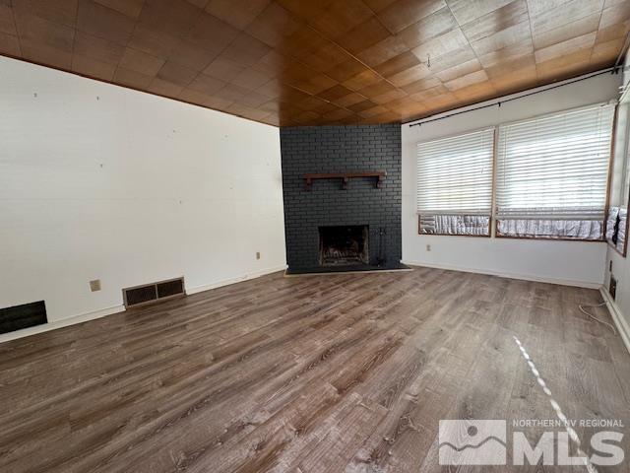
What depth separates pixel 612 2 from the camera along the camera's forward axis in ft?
6.05

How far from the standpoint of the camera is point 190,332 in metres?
2.32

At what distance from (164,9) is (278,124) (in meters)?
2.50

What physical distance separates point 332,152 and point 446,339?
3506mm

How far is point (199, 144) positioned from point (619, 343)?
15.9 feet

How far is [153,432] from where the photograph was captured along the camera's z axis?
126 cm

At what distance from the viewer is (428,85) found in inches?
121

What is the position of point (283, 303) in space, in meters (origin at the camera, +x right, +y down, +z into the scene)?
(-0.38, 0.82, 2.97)

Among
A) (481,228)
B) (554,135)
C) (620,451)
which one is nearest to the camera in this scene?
(620,451)

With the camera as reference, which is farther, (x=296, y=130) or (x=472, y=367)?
(x=296, y=130)

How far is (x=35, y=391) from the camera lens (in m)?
1.61

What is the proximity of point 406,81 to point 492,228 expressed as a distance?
253 cm

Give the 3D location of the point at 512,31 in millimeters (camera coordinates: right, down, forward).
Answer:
(1752, -1822, 2143)

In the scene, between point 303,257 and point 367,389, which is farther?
point 303,257

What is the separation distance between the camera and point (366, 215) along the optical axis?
457 centimetres

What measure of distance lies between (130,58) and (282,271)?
3.41 metres

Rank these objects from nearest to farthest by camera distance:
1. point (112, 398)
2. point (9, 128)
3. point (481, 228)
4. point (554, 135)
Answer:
1. point (112, 398)
2. point (9, 128)
3. point (554, 135)
4. point (481, 228)

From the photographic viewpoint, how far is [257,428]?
1257 mm

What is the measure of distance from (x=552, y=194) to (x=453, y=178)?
1.26 m

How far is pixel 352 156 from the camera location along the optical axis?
4.46m

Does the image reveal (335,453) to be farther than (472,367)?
No

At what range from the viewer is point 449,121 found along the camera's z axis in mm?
4012

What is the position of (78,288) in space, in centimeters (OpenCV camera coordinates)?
(-256, 56, 261)
